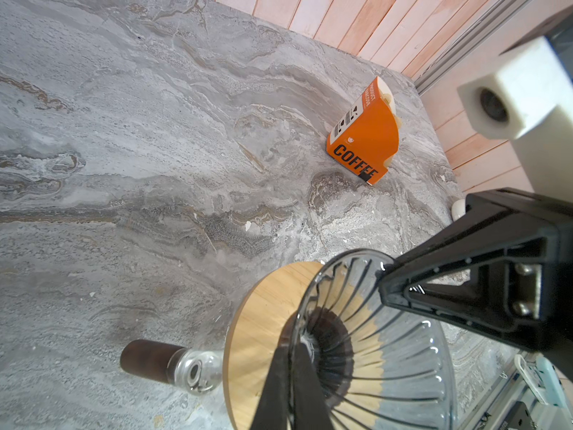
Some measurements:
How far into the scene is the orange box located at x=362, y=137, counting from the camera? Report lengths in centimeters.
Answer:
Roughly 37.9 centimeters.
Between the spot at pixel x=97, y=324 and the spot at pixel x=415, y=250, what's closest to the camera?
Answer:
The spot at pixel x=415, y=250.
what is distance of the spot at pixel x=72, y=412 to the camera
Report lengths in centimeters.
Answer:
Roughly 18.1 centimeters.
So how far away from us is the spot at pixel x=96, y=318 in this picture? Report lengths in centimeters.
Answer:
Roughly 20.6 centimeters.
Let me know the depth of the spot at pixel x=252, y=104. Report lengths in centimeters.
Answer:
Roughly 37.8 centimeters.
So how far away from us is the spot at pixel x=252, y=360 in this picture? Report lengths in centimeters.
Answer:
Roughly 13.8 centimeters.
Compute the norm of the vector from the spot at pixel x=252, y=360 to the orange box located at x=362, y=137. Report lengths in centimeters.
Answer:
Roughly 33.8 centimeters.
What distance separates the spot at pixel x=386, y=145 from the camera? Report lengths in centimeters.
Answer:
Roughly 38.1 centimeters.
